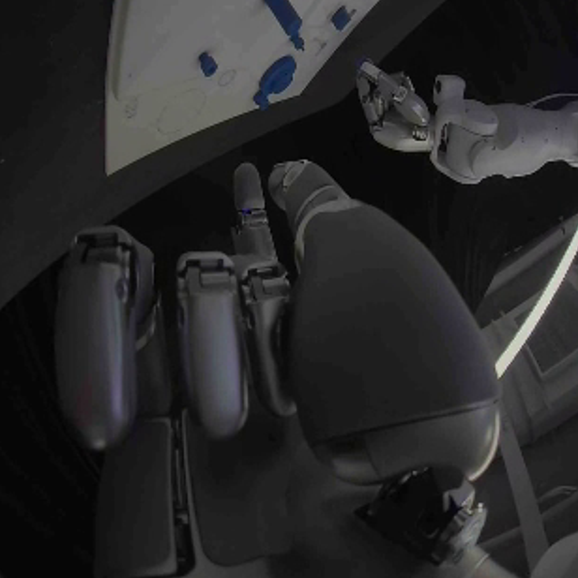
the spot at pixel (316, 10) depth value: 21.1 centimeters
farther from viewpoint the spot at pixel (173, 36) vs the spot at pixel (319, 27): the spot at pixel (319, 27)
sensor-to-spot at pixel (218, 124) distance: 33.9 centimeters
depth of the spot at pixel (149, 25): 10.7 centimeters
the spot at pixel (106, 214) camera distance: 29.3 centimeters
the spot at pixel (237, 59) depth: 20.6 centimeters
